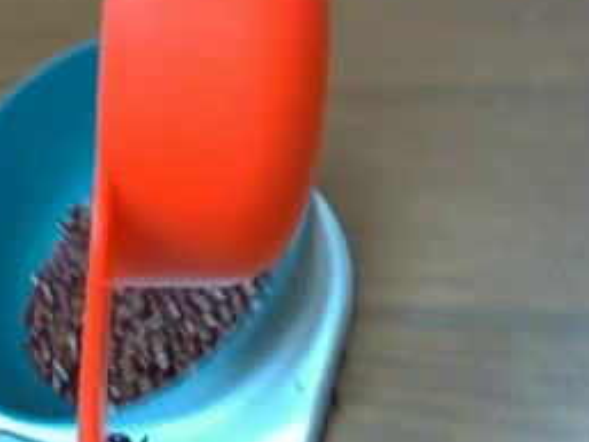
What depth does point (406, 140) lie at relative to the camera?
1.213 ft

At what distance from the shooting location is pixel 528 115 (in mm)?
359

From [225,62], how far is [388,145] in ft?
0.934

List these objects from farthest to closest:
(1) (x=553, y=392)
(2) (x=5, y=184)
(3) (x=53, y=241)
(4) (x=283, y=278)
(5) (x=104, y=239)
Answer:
(3) (x=53, y=241), (2) (x=5, y=184), (1) (x=553, y=392), (4) (x=283, y=278), (5) (x=104, y=239)

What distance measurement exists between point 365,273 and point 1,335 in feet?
0.535

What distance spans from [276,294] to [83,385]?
0.521 ft

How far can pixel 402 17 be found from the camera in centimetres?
40.6

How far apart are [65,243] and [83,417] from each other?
0.276 metres

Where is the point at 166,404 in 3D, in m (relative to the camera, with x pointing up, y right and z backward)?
(-0.059, -0.041, -0.235)

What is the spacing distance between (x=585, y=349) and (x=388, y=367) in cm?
7.1

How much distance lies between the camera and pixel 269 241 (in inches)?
4.10

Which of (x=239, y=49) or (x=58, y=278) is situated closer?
(x=239, y=49)

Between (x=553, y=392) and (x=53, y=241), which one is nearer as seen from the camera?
(x=553, y=392)

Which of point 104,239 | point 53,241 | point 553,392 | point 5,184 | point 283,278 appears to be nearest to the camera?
point 104,239

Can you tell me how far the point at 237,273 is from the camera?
0.108 metres

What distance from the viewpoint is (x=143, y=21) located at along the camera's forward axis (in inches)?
3.49

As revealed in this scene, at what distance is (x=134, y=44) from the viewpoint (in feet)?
0.290

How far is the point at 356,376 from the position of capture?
1.060 ft

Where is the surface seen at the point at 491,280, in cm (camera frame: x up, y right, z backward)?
(-2.5, 7.7, -32.8)

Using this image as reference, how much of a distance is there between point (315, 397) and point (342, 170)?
119 millimetres

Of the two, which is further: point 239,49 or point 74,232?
point 74,232

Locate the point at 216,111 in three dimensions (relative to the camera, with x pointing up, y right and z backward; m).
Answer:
(0.013, -0.010, -0.092)

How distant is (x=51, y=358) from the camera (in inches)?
11.86
